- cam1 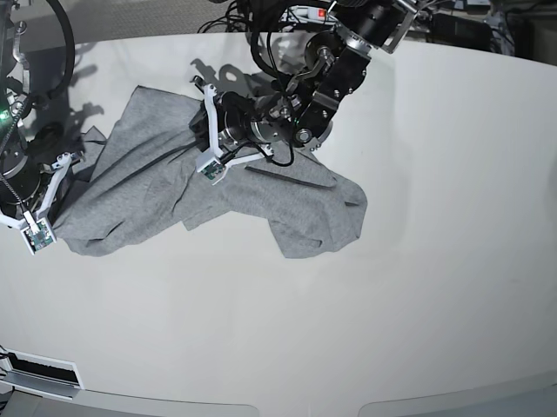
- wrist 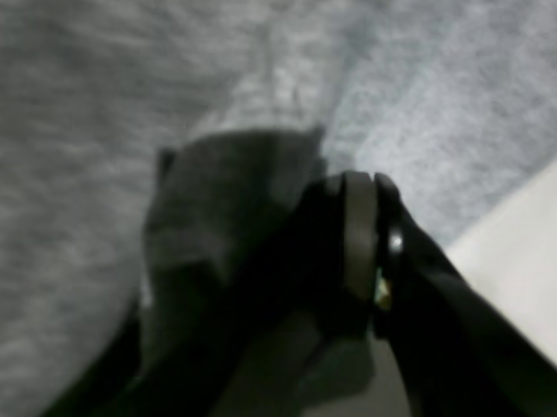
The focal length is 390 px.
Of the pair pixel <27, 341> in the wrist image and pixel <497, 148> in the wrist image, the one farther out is pixel <497, 148> in the wrist image.
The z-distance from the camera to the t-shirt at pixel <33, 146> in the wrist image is eleven centimetres.
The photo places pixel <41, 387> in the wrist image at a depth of eleven centimetres.
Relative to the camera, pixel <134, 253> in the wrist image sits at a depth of eleven centimetres.
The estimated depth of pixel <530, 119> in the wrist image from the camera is fourteen centimetres.
